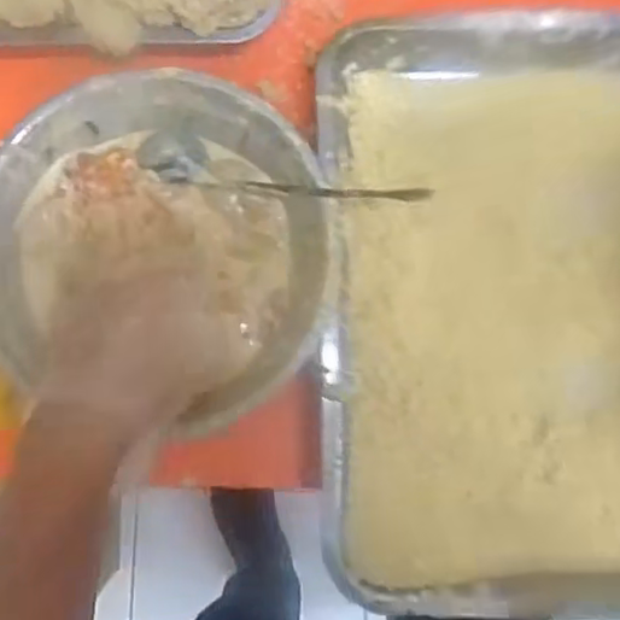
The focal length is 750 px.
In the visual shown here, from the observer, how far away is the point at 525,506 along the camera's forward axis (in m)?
0.52

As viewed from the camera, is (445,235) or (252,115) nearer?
(252,115)

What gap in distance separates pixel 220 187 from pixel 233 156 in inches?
0.96

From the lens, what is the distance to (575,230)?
0.55 m

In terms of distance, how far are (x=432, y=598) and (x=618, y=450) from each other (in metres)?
0.16

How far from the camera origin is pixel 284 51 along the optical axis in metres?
0.56

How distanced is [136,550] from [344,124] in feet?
3.51

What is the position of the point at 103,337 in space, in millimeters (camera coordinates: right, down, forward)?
(-108, 13, 381)

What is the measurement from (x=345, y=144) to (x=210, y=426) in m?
0.23

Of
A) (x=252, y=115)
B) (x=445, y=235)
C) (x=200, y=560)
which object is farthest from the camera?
(x=200, y=560)

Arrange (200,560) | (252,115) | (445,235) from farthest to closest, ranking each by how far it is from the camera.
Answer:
(200,560)
(445,235)
(252,115)

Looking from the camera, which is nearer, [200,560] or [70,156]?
[70,156]

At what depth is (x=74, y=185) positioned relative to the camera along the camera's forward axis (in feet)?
1.65

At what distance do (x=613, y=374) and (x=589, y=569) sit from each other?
127mm

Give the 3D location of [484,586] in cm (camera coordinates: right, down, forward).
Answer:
(10.5, 16.8, 50.1)

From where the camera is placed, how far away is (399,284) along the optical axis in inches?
20.66

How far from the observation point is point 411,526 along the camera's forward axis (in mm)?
499

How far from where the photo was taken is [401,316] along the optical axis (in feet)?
1.70

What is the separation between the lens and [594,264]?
55.2 cm

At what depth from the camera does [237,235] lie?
1.719 feet

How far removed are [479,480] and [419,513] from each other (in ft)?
0.15

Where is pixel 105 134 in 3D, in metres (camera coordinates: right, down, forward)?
(-0.147, -0.127, 0.515)
